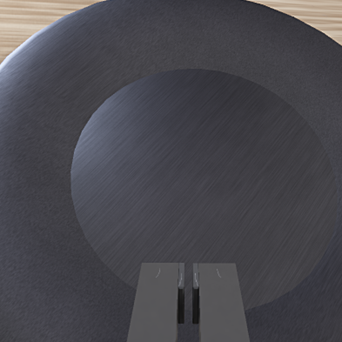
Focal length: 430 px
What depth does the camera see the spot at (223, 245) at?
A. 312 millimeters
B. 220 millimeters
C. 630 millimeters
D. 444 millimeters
B
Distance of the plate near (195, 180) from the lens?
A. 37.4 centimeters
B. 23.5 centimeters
B
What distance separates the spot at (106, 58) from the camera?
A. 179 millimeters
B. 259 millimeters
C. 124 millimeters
B
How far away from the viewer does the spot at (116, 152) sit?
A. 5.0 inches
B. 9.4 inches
B
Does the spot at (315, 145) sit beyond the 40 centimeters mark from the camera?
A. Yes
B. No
B
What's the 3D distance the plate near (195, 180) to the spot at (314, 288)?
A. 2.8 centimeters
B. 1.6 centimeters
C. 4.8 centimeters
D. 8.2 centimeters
D
